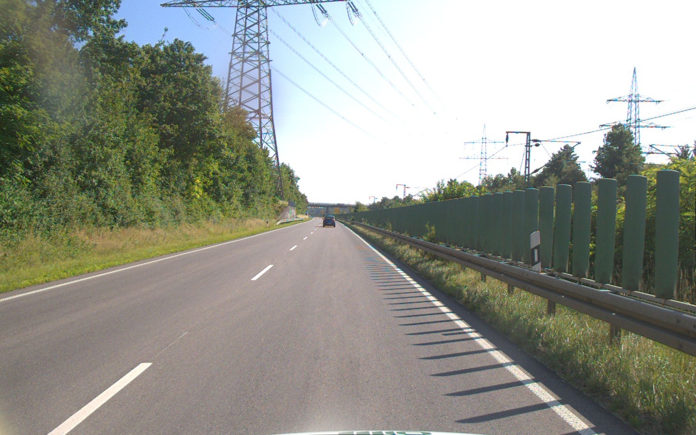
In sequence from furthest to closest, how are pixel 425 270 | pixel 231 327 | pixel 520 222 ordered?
pixel 425 270, pixel 520 222, pixel 231 327

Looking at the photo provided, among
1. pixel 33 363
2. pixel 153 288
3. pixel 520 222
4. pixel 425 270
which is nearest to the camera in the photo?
pixel 33 363

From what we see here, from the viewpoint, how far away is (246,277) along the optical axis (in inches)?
567

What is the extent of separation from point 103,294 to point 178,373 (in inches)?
241

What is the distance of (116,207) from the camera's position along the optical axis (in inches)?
1010

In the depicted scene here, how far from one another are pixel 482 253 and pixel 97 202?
1830 cm

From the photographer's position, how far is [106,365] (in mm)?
5930

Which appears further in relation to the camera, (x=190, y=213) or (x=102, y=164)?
(x=190, y=213)

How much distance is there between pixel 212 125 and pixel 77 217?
1756 cm

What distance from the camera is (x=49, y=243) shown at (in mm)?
17827

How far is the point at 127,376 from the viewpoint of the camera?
547cm

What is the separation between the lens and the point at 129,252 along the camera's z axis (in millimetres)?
22353

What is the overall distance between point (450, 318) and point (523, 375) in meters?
3.26

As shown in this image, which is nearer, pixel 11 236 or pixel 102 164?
pixel 11 236

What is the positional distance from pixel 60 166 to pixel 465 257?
15184 millimetres

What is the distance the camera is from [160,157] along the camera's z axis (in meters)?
32.1

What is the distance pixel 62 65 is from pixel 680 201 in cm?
1973

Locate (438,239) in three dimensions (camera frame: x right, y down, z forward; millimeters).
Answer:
(2637, 760, 18291)

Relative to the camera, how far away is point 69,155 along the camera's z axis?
20.5 meters

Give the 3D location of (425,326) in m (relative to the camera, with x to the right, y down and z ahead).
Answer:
(1.02, 1.52, 8.34)

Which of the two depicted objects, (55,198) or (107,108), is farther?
(107,108)

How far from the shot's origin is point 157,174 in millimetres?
32494

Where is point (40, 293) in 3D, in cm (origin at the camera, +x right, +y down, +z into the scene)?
(-600, 144, 1120)
